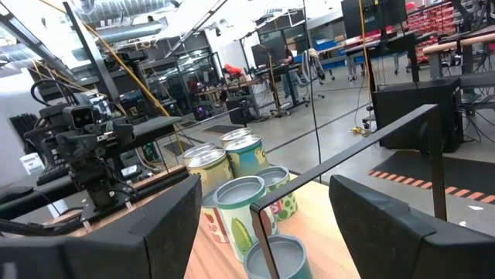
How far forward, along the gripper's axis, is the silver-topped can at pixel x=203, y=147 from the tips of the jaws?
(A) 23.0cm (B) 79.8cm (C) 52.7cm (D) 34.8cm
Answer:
(D) 34.8cm
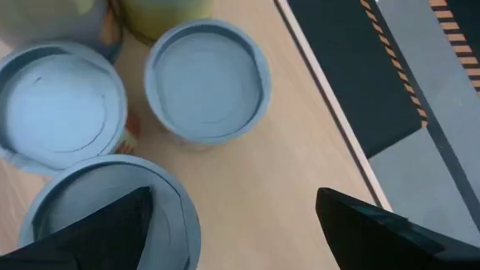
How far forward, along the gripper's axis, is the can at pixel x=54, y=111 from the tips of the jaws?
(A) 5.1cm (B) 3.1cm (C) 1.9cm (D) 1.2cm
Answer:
(B) 3.1cm
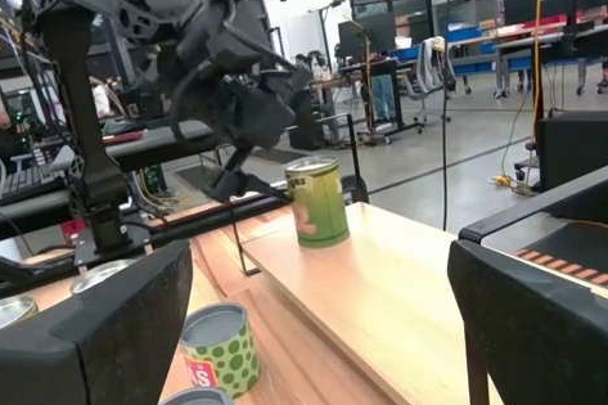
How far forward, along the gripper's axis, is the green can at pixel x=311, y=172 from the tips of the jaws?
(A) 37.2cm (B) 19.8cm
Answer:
(A) 37.2cm
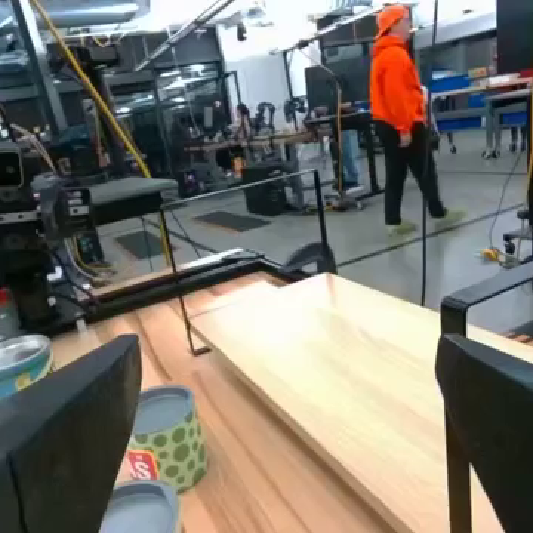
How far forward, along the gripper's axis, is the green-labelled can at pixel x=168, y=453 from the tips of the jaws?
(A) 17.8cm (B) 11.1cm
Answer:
(A) 17.8cm
